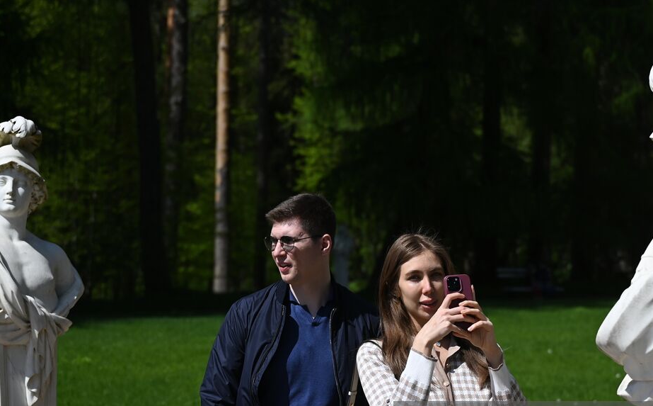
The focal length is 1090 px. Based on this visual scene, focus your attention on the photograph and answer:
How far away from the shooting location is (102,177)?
3244cm

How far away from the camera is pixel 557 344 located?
14982mm

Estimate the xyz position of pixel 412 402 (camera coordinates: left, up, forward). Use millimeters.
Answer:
(-293, -675, 3668)

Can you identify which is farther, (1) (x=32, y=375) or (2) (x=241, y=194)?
(2) (x=241, y=194)

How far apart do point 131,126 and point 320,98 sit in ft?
34.5

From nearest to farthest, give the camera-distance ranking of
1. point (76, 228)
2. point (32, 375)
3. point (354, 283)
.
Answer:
point (32, 375) → point (76, 228) → point (354, 283)

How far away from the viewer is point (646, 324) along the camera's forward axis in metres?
3.48

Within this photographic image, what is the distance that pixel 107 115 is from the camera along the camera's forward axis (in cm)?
3350

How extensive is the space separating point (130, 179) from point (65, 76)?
403 cm

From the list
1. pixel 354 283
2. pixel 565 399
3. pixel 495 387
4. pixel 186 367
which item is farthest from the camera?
pixel 354 283

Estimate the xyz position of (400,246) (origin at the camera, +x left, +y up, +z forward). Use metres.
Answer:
(-0.27, -0.16, 4.05)

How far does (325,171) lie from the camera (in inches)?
1324

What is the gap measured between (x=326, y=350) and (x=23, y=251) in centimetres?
161

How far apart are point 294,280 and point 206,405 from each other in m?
0.60

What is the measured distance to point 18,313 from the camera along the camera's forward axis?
4923mm

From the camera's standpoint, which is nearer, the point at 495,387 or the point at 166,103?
the point at 495,387

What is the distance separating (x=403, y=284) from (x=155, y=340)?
1201cm

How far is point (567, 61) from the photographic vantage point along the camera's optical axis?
24721 mm

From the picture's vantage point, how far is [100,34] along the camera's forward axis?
33.7 meters

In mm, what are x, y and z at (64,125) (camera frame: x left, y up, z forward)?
(7179, 2105, 30073)

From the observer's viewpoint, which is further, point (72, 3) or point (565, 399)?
point (72, 3)

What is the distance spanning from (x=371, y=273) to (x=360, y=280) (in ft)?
14.7

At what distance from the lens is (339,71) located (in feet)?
84.2
